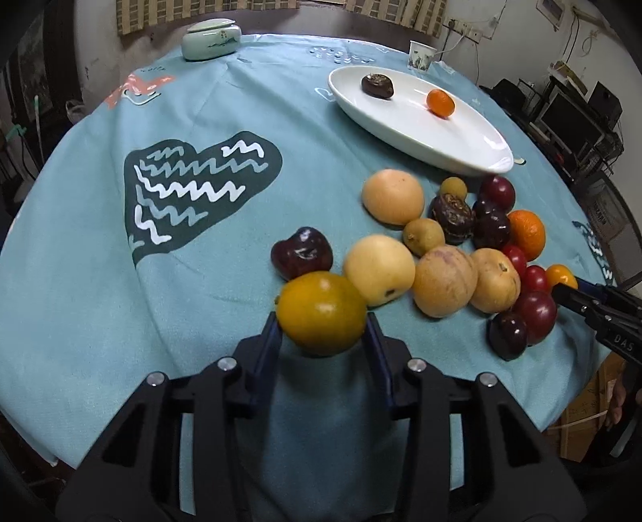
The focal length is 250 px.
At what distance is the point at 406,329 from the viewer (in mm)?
129

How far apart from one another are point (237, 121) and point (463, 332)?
26.8 centimetres

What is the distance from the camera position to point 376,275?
12.0 centimetres

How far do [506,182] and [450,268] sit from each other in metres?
0.15

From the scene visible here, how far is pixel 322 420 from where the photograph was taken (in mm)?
97

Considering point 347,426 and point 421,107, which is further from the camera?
point 421,107

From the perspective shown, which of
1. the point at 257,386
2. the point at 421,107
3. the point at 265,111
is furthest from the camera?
the point at 421,107

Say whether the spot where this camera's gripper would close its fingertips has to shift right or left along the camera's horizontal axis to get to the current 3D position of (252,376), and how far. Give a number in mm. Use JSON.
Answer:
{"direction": "left", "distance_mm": 23}

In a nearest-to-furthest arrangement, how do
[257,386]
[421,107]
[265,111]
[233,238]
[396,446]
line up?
[257,386]
[396,446]
[233,238]
[265,111]
[421,107]

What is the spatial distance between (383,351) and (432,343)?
2.31 inches

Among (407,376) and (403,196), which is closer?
(407,376)

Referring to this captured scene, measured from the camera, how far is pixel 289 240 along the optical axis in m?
0.13

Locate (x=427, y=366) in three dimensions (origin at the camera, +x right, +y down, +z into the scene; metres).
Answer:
(0.037, 0.039, 0.073)

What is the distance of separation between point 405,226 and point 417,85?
1.012ft

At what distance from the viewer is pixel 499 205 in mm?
182

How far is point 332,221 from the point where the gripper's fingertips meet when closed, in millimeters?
65

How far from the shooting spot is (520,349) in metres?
0.11

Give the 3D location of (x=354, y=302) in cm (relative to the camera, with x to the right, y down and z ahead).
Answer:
(1.4, 2.0, 10.4)

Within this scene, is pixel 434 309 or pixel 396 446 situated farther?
pixel 434 309

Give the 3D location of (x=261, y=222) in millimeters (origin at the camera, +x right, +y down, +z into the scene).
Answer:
(-38, -21, 153)

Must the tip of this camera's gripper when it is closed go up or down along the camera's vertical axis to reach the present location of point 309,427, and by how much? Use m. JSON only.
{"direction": "down", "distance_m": 0.045}

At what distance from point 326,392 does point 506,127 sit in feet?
1.90

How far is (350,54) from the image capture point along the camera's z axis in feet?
1.45

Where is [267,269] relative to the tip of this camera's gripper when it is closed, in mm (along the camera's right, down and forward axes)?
(-30, -26, 7)

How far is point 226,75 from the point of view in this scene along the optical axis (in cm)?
28.9

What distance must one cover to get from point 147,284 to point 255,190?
3.82 inches

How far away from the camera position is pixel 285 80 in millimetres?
289
